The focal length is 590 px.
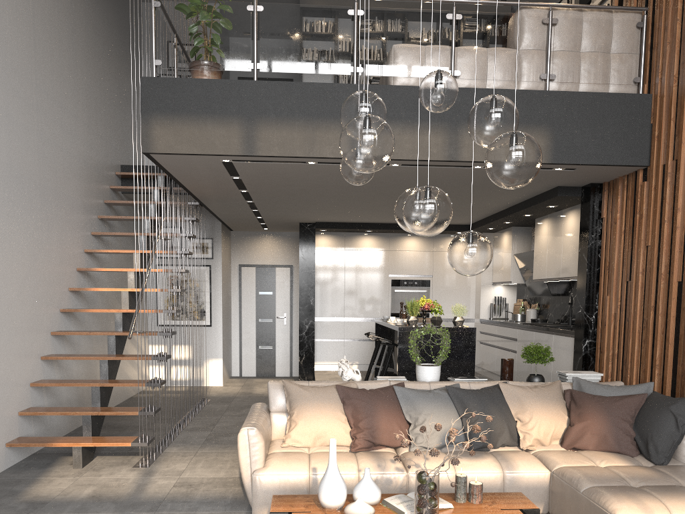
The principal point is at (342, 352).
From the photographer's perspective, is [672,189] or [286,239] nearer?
[672,189]

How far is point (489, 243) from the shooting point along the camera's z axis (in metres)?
3.05

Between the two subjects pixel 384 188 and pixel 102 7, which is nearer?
pixel 384 188

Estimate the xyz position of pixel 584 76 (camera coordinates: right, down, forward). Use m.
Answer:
(2.09, -2.38, 5.05)

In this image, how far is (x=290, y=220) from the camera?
902cm

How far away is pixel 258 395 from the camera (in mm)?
8746

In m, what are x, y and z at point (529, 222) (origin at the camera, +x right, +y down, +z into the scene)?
(2.61, -1.81, 8.18)

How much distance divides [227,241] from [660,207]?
7.04 m

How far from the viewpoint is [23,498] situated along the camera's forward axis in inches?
168

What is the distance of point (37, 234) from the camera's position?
552 centimetres

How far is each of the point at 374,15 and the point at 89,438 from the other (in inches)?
172

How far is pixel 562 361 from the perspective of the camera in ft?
21.5

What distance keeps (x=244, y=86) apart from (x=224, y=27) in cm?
52

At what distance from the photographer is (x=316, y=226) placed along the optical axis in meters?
9.16

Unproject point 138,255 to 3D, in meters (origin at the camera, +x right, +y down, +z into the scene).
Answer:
(-2.35, -1.11, 6.73)

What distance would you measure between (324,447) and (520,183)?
96.9 inches

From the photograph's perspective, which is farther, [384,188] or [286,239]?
[286,239]

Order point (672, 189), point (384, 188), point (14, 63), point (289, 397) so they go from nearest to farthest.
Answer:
1. point (289, 397)
2. point (672, 189)
3. point (14, 63)
4. point (384, 188)

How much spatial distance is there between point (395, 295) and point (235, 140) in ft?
17.4

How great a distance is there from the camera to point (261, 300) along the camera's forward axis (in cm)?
1070

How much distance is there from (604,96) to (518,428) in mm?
2964

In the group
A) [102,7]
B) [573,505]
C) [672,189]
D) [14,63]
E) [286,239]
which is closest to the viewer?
[573,505]

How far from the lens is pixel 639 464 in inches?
157
